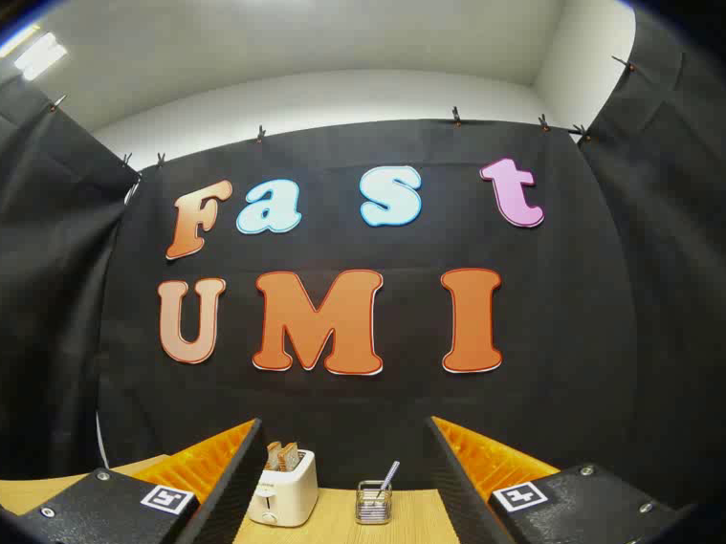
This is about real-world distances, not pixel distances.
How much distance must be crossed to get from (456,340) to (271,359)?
463 millimetres

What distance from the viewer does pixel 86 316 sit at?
844 millimetres

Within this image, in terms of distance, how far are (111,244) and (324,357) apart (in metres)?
1.126

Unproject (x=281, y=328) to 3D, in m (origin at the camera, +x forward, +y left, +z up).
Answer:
(0.768, 0.207, -0.163)

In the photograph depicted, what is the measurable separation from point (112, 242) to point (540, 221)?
5.364ft

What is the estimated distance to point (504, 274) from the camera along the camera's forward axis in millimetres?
755

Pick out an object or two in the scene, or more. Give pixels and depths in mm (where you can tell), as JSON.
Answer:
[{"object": "small wire holder", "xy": [374, 502]}, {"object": "white toaster", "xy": [284, 493], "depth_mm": 391}]

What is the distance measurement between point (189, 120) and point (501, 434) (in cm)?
257.1

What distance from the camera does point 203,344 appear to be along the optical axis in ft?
2.618

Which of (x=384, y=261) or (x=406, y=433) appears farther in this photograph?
(x=384, y=261)

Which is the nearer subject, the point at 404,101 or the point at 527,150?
the point at 527,150

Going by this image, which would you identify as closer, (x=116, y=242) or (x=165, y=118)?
(x=116, y=242)

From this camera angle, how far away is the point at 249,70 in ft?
5.962

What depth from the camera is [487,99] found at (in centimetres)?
161.5

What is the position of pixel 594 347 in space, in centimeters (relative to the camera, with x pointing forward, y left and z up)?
(64.2, -61.9, -21.2)

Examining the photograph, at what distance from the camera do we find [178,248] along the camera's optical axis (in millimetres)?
964

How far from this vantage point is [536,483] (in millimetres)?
66

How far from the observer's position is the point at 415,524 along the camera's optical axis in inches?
15.90
